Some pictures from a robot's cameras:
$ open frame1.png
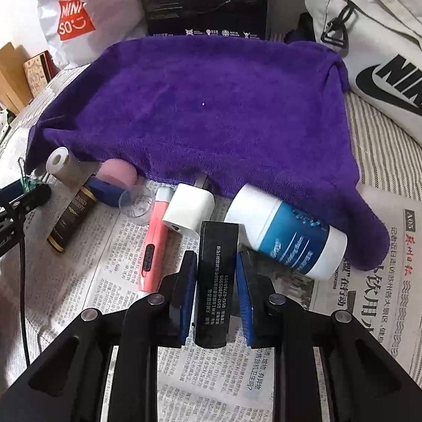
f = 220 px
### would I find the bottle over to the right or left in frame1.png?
Right.

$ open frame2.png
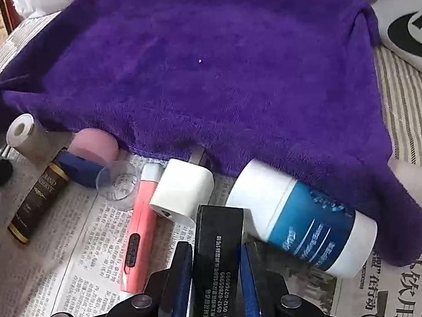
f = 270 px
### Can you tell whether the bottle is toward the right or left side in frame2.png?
Right.

